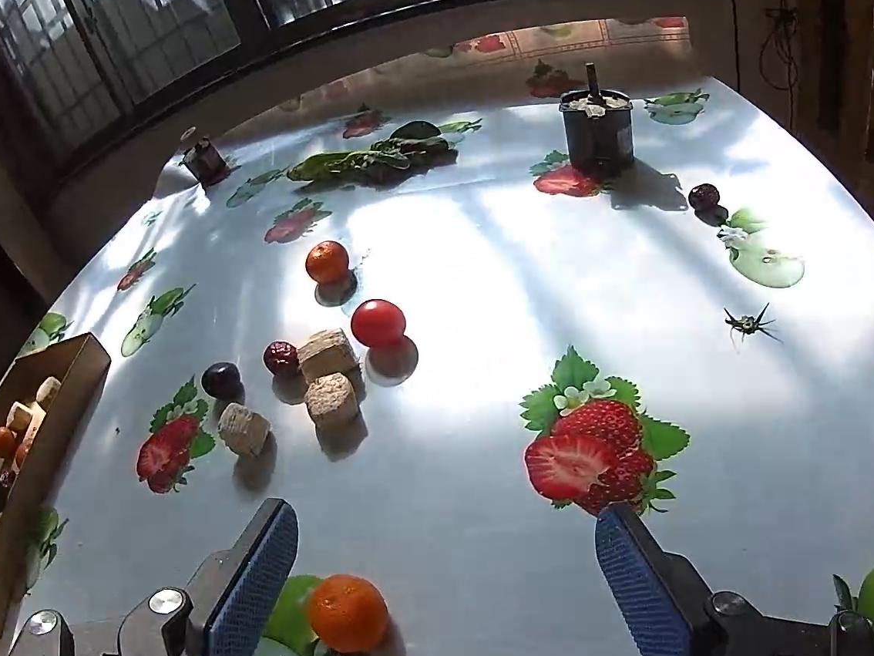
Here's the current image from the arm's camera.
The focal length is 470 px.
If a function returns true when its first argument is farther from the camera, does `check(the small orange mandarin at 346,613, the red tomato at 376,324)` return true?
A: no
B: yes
A: no
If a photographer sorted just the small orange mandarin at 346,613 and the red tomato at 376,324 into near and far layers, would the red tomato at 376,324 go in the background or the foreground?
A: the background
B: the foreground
A: the background
